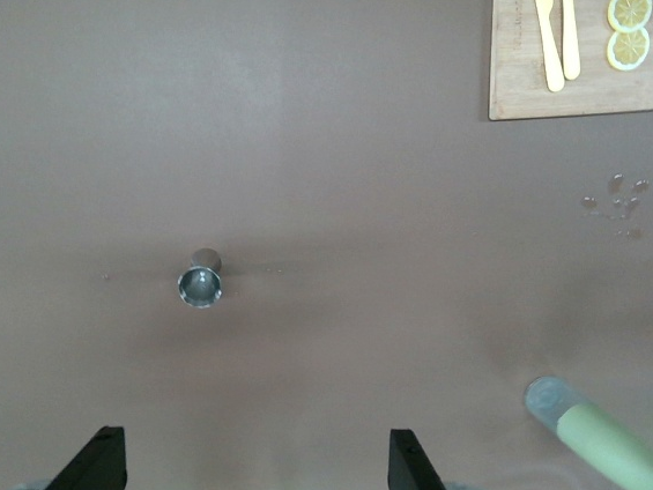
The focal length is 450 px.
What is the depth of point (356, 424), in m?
0.70
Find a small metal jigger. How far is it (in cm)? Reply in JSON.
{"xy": [200, 286], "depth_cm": 52.6}
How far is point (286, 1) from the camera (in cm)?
53.8
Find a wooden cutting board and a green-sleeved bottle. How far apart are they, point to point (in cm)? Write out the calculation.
Wooden cutting board: pixel (516, 53), depth ≈ 57.0 cm
Green-sleeved bottle: pixel (598, 440), depth ≈ 59.5 cm
Difference across the image ≈ 52.2 cm
Depth difference = 59.5 - 57.0 = 2.5 cm
Total distance = √(difference across the image² + depth difference²) = √(52.2² + 2.5²) = 52.3 cm
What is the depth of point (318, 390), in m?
0.68
